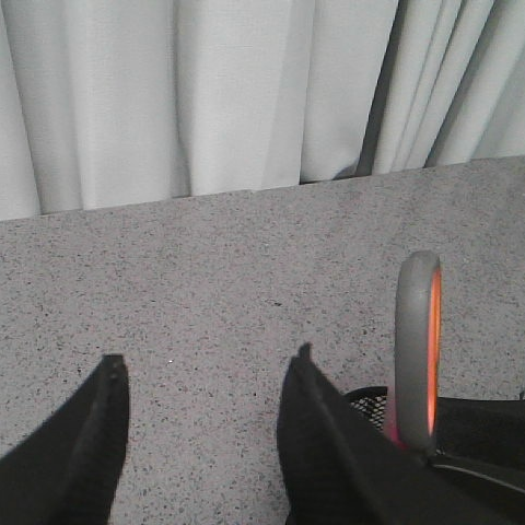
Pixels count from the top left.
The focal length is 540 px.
- How far are the gripper fingertips from the scissors handle?
- 5.6 cm
